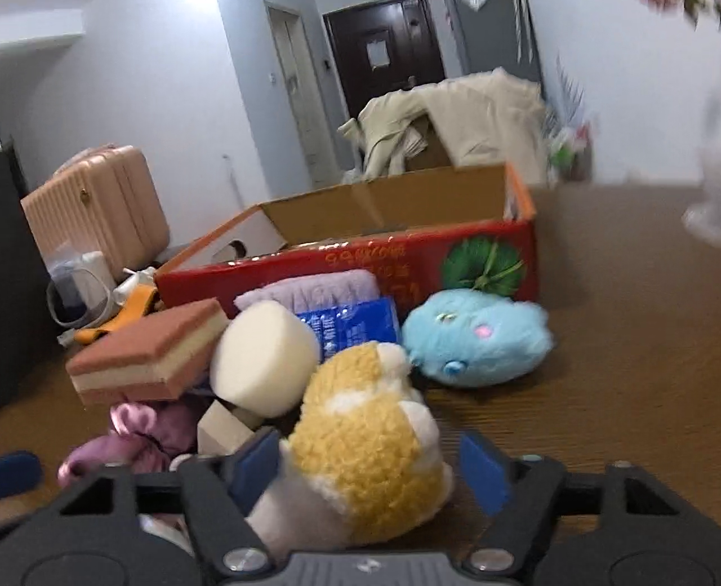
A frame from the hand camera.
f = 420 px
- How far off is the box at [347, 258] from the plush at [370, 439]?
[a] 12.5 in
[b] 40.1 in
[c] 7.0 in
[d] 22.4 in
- [c] 7.0 in
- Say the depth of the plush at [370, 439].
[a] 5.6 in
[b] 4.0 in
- [a] 5.6 in
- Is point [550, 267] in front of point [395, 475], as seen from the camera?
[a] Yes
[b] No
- [b] No
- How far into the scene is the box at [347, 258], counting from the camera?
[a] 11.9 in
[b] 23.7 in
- [a] 11.9 in
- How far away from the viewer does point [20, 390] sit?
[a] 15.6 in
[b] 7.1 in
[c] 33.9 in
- [a] 15.6 in
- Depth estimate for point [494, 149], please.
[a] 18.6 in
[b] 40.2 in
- [b] 40.2 in
